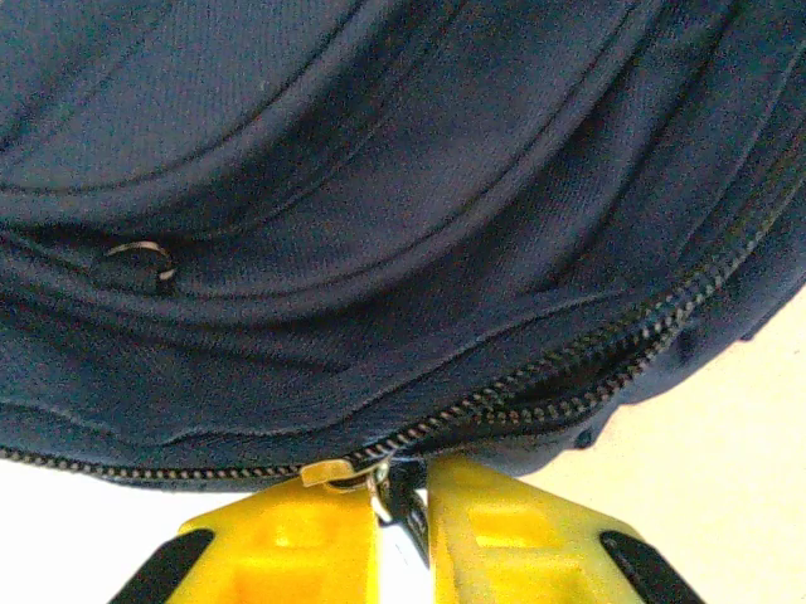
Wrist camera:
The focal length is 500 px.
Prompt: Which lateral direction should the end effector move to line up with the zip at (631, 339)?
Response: right

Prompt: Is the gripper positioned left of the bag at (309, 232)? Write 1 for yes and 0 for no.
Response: 0

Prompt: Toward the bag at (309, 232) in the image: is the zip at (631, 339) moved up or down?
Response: up

